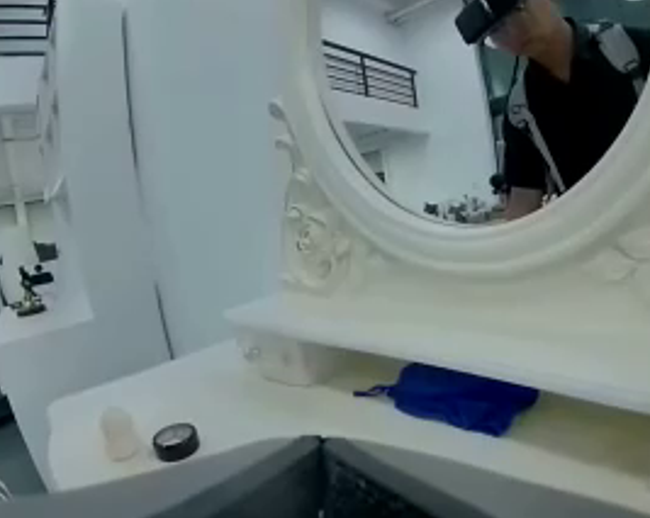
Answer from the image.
Prompt: need distance the spot at [64, 288] to the spot at [271, 125]
[cm] Digits only.
Response: 168.0

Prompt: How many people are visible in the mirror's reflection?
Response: One person

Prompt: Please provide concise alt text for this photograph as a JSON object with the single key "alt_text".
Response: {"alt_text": "A white vanity table with an ornate oval mirror and a few small items on its surface."}

Prompt: Let me check the distance from the point at [463, 400] to the spot at [527, 368]. [cm] Digits only.
Response: 10.2

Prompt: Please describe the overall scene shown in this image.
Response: The image shows a white dressing table with a carved, rounded mirror in a bright room with white walls. A blue fabric-like item lies beneath the raised shelf, and a small pale object and a round black-rimmed item rest near the left end of the tabletop. The mirror reflects someone in a dark top wearing a head-mounted device, along with a black railing in the background.

Prompt: How far is the point at [463, 400] from me, looking through this camera? [cm] Digits only.
Response: 33.7

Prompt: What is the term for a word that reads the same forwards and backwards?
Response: A palindrome

